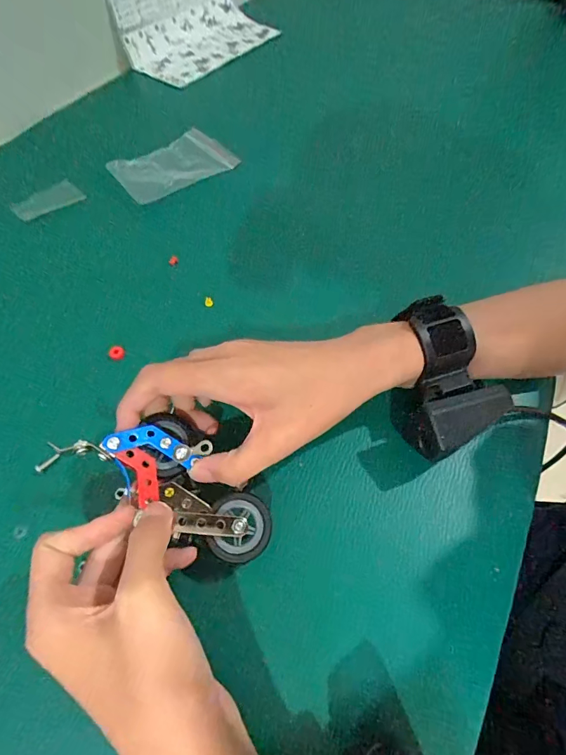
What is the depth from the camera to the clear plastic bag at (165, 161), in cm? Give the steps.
Edges: (121, 186), (223, 146)
True size across the view ≈ 11.5 cm
Apparent size = √((223 − 121)² + (186 − 146)²) = 110 px
Focal length ≈ 410 px
Depth = focal length × true size ÷ apparent size = 410 × 11.5 ÷ 110 = 42.9 cm
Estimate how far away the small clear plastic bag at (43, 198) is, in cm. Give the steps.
Edges: (14, 215), (78, 188)
True size across the view ≈ 6.9 cm
Apparent size = √((78 − 14)² + (215 − 188)²) = 69 px
Depth = focal length × true size ÷ apparent size = 410 × 6.9 ÷ 69 = 41.0 cm
